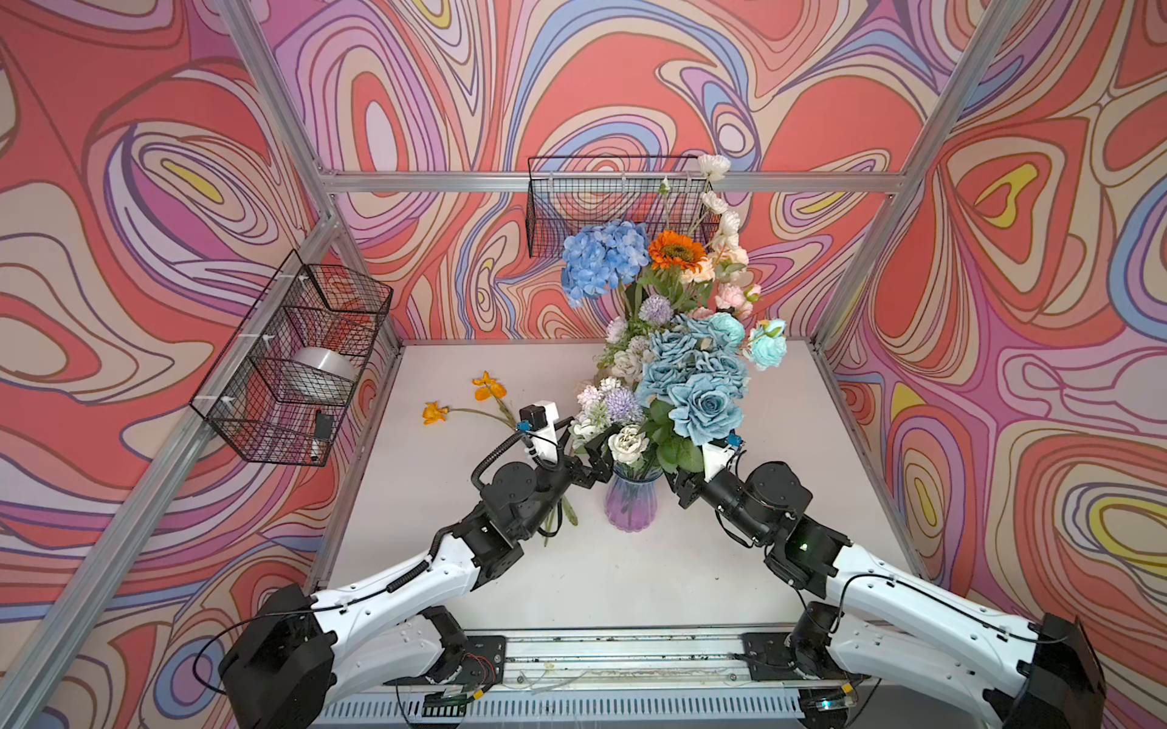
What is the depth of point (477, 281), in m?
1.137
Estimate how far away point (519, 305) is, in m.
1.194
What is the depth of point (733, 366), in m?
0.623
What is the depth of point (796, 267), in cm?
112.7
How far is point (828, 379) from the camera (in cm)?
122.3
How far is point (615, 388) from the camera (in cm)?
73.2
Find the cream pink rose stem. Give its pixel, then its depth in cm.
(732, 262), 85.0 cm
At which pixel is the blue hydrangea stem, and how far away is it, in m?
(594, 262), 0.726 m
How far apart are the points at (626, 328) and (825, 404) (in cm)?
60.7
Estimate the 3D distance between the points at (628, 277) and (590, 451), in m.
0.299
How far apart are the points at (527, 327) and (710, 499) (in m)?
0.774
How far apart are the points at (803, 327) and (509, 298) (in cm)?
83.8
